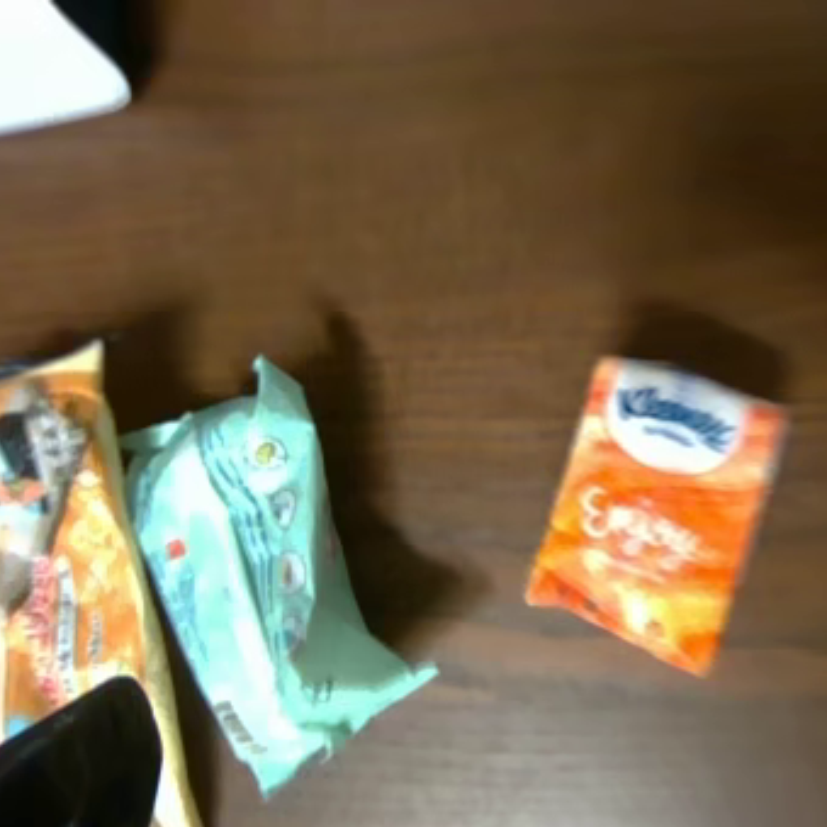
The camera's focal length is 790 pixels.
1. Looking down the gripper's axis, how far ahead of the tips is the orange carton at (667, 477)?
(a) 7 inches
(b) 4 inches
(b)
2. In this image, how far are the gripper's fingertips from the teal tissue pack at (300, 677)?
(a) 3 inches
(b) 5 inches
(b)
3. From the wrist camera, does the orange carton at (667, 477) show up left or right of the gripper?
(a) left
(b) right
(b)
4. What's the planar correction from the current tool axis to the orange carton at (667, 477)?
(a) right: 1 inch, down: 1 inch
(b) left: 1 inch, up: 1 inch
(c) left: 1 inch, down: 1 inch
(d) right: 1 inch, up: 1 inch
(a)
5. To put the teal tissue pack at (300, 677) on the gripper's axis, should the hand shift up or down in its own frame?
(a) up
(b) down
(b)
